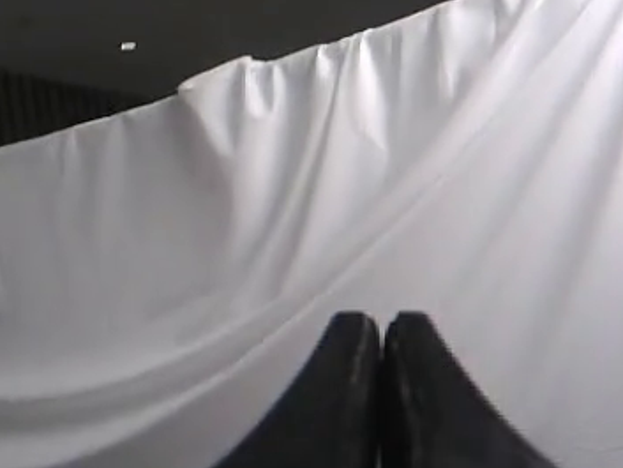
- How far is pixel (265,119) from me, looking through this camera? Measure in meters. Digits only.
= 1.477
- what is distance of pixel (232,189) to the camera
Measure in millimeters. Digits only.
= 1481
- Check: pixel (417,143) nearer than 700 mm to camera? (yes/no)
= No
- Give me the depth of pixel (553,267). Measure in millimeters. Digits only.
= 1234
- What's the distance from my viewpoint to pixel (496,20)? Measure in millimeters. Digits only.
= 1264
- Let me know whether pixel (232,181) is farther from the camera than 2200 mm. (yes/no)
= No
